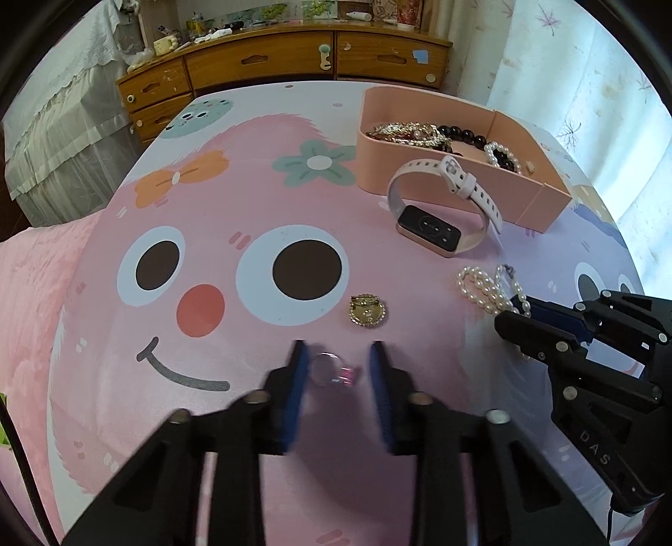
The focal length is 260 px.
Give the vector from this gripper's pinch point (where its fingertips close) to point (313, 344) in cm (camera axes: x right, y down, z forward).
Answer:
(-1.1, -0.4, 0.1)

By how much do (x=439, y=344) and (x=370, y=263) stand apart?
0.06 m

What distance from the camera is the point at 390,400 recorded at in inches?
3.15

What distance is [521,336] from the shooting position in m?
0.11

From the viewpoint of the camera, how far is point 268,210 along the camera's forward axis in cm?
17.5

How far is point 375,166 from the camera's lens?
161mm

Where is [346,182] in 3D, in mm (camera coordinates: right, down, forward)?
(9, -79, 189)

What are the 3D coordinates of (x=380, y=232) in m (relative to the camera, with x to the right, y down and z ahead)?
(0.030, -0.035, 0.166)

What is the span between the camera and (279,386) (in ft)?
0.28

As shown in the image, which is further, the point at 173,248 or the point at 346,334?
the point at 173,248

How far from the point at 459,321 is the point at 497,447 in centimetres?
9.4

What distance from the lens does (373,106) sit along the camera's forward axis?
0.21m

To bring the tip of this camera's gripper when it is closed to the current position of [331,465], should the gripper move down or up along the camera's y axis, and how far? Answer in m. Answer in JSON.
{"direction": "down", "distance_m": 0.053}

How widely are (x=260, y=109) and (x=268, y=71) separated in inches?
22.26

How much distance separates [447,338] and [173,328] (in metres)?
0.16

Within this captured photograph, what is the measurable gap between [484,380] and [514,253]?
0.10 metres

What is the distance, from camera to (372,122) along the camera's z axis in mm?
215

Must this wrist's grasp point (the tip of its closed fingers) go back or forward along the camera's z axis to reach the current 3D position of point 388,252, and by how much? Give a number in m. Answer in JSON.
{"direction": "forward", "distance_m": 0.028}

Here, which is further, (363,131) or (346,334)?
(363,131)

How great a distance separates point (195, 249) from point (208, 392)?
0.10 meters

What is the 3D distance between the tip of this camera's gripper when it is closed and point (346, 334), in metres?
0.01

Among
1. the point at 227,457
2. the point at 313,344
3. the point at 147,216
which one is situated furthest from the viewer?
the point at 147,216

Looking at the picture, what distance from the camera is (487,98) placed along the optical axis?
0.38 metres

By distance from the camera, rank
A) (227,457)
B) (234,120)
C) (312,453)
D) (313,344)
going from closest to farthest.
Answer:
(227,457) → (312,453) → (313,344) → (234,120)

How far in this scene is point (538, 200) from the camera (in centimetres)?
14.6

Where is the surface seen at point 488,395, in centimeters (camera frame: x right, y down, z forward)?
(8.6, 6.2, 11.7)

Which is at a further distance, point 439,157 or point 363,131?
point 363,131
